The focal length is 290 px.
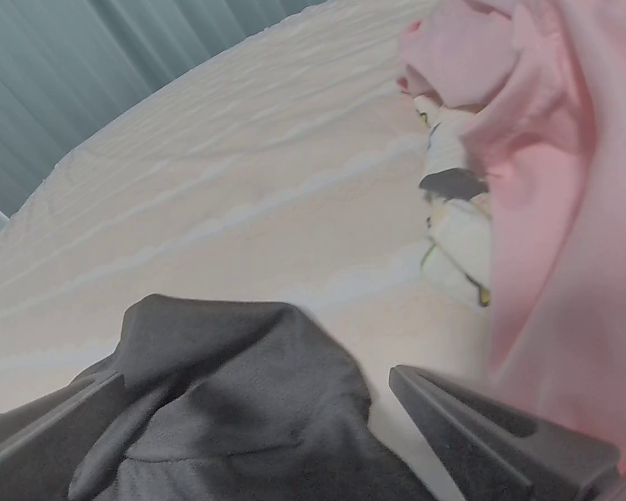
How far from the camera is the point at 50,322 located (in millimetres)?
186

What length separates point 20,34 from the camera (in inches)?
26.62

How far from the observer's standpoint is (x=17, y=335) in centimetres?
19.3

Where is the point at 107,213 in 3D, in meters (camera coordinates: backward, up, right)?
(-0.280, 0.042, -0.240)

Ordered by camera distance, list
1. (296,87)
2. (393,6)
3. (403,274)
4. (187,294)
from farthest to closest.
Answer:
(393,6)
(296,87)
(187,294)
(403,274)

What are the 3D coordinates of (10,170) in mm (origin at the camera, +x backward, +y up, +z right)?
(-1186, 515, -1967)

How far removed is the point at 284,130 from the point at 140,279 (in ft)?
0.553

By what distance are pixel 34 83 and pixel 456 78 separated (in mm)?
1810

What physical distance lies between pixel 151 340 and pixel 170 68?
1384mm

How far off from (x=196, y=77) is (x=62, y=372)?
74.9cm

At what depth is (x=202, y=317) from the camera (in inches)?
4.13

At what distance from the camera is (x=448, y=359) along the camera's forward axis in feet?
0.308

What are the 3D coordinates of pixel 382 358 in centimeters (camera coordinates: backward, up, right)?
(-10.2, -3.9, 2.6)

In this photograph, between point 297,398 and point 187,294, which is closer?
point 297,398

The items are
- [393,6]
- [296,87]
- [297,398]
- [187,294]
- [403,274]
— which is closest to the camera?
[297,398]

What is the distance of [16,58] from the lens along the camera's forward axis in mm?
746

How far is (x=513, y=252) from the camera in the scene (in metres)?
0.075

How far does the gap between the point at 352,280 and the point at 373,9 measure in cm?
54.1

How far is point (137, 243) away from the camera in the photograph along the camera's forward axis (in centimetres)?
21.0

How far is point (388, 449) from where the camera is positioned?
0.080 meters

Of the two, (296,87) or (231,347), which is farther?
(296,87)

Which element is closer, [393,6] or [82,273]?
[82,273]

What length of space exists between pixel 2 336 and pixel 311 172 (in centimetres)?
38.7
